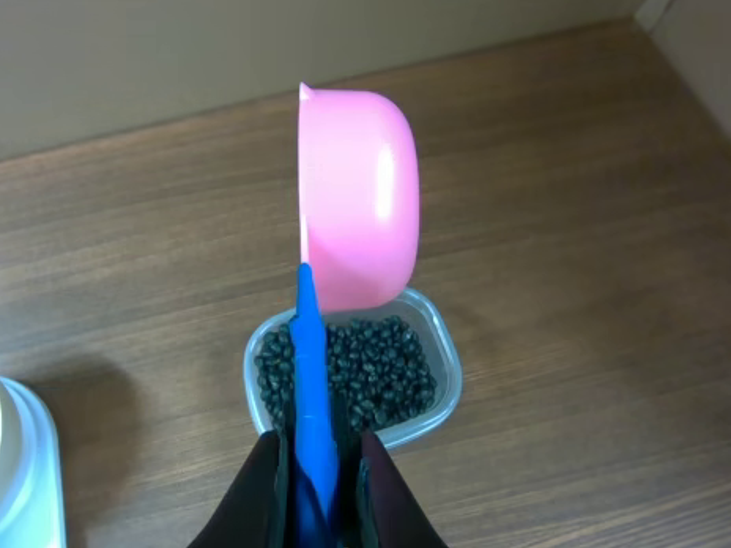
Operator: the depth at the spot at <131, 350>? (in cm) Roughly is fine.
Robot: 46 centimetres
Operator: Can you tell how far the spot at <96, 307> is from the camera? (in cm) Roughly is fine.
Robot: 47 centimetres
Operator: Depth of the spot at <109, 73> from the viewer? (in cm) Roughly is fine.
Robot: 49 centimetres
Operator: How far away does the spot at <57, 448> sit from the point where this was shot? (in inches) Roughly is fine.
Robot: 16 inches
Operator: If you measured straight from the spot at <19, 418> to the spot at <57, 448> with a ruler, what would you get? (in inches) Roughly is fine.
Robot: 2 inches
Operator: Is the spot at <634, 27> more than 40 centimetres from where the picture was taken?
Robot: Yep
